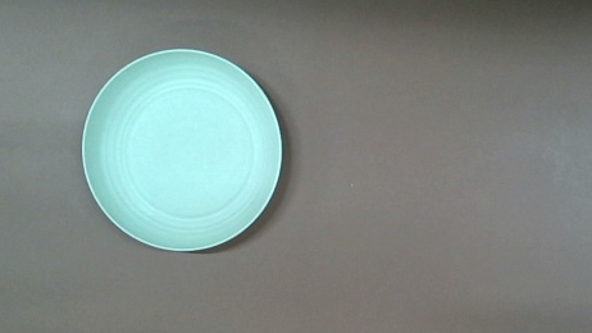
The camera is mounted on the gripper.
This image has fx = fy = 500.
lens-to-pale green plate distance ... 0.576 m.
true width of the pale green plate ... 0.226 m.
